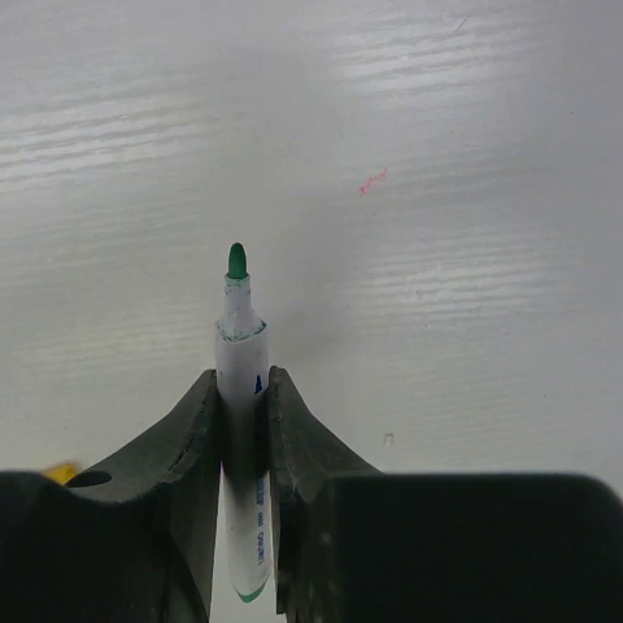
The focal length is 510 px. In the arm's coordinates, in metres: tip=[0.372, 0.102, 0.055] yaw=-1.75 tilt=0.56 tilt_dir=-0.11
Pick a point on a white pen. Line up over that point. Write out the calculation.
White pen: pixel (242, 344)
Going straight down, the gripper lands at: (246, 381)
Gap right in the image ≈ 0.001 m
Gap up in the image ≈ 0.021 m
Image right, in the arm's axes = (cos(yaw), sin(yaw)) = (cos(-1.75), sin(-1.75)) = (-0.178, -0.984)
Image up, in the arm's axes = (-sin(yaw), cos(yaw)) = (0.984, -0.178)
Move = gap right · image right + gap up · image up = 0.001 · (-0.178, -0.984) + 0.021 · (0.984, -0.178) = (0.020, -0.005) m
Target = tip + move = (0.372, 0.102) + (0.020, -0.005) = (0.392, 0.097) m
Distance to move = √(0.020² + (-0.005)²) = 0.021 m
Lined up already (within 0.02 m)? 0.021 ≥ 0.02, so no
